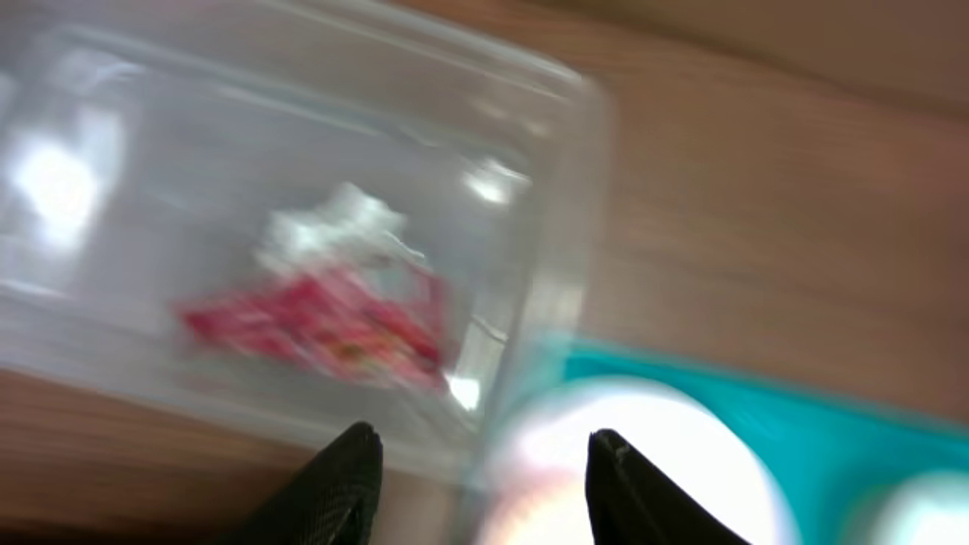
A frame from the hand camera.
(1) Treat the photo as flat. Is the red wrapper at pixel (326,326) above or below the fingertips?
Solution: above
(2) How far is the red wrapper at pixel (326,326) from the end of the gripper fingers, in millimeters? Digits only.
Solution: 214
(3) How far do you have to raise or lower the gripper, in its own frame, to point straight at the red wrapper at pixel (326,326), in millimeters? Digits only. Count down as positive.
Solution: 82
